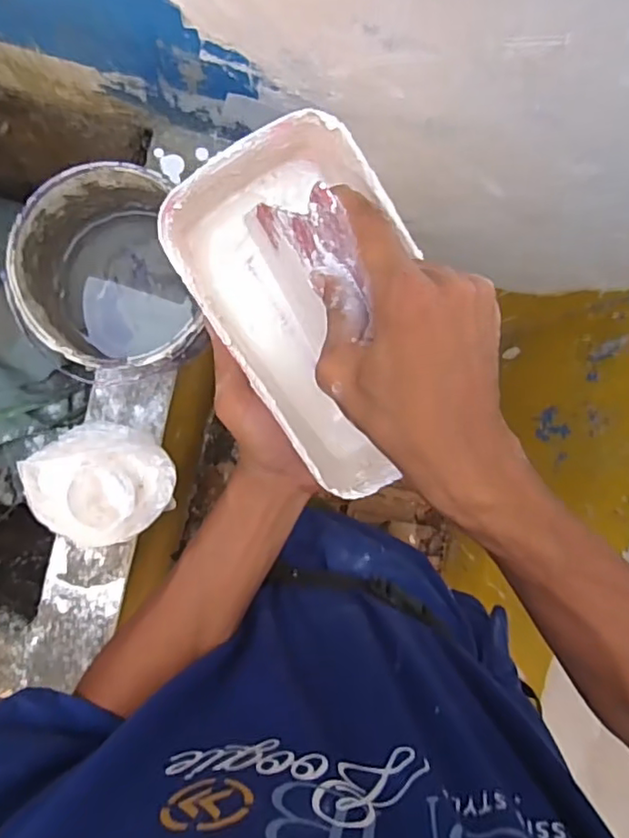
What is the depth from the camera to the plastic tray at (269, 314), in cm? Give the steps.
Opposite edges: (200, 167), (399, 480)
True size parallel to the image plane ≈ 20.8 cm
Apparent size = √((399 - 200)² + (480 - 167)²) = 371 px
Focal length ≈ 620 px
Distance from the camera = focal length · true size / apparent size = 620 · 20.8 / 371 = 34.8 cm
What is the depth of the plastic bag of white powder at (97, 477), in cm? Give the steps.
Opposite edges: (19, 479), (177, 479)
True size parallel to the image plane ≈ 17.7 cm
Apparent size = 177 - 19 = 158 px
Distance from the camera = focal length · true size / apparent size = 620 · 17.7 / 158 = 69.5 cm
